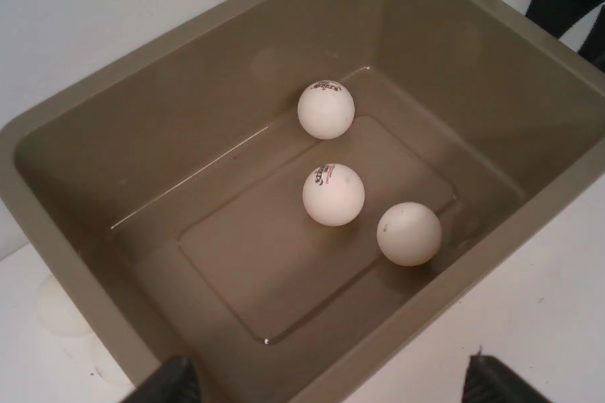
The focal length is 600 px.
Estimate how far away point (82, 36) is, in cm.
32.6
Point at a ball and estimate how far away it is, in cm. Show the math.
Position in the image: (326, 104)
Edges: (326, 80), (326, 139)
Size in the image = 139 - 80 = 59 px
True size ≈ 3.9 cm
Depth = focal length × true size / size in the image = 600 × 3.9 / 59 = 39.7 cm
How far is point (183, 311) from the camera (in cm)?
36.6
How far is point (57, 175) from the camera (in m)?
0.338
